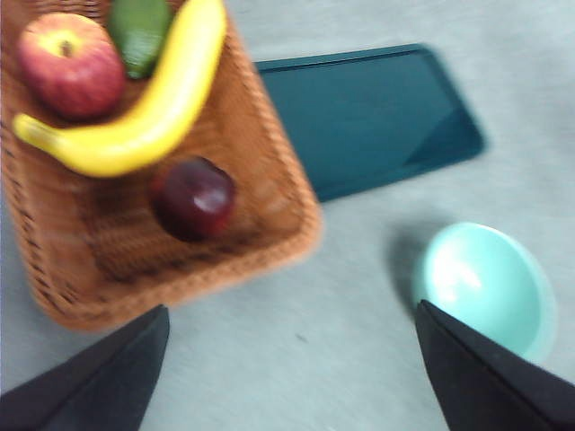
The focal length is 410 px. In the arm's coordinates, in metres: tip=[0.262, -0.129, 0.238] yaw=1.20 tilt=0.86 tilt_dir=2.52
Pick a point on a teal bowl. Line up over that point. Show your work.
Teal bowl: pixel (476, 273)
Spot straight below the gripper: (220, 379)
Offset right in the picture ~ 0.247 m
Offset up in the picture ~ 0.102 m
Picture right, in the arm's axes = (cos(yaw), sin(yaw)) = (cos(1.20), sin(1.20)) = (0.362, 0.932)
Picture up, in the arm's axes = (-sin(yaw), cos(yaw)) = (-0.932, 0.362)
Move = offset right * picture right + offset up * picture up = 0.247 * (0.362, 0.932) + 0.102 * (-0.932, 0.362) = (-0.006, 0.267) m
Target = tip + move = (0.262, -0.129) + (-0.006, 0.267) = (0.256, 0.138) m
Length of the move = sqrt((-0.006)**2 + 0.267**2) = 0.267 m
Lined up already (within 0.02 m)? 0.267 >= 0.02, so no
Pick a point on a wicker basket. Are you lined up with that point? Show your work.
Wicker basket: pixel (102, 264)
Spot straight below the gripper: (220, 379)
Offset right in the picture ~ -0.094 m
Offset up in the picture ~ 0.077 m
Picture right, in the arm's axes = (cos(yaw), sin(yaw)) = (cos(1.20), sin(1.20)) = (0.362, 0.932)
Picture up, in the arm's axes = (-sin(yaw), cos(yaw)) = (-0.932, 0.362)
Move = offset right * picture right + offset up * picture up = -0.094 * (0.362, 0.932) + 0.077 * (-0.932, 0.362) = (-0.106, -0.060) m
Target = tip + move = (0.262, -0.129) + (-0.106, -0.060) = (0.156, -0.189) m
Length of the move = sqrt((-0.106)**2 + (-0.060)**2) = 0.122 m
Lined up (within 0.02 m)? 0.122 >= 0.02, so no
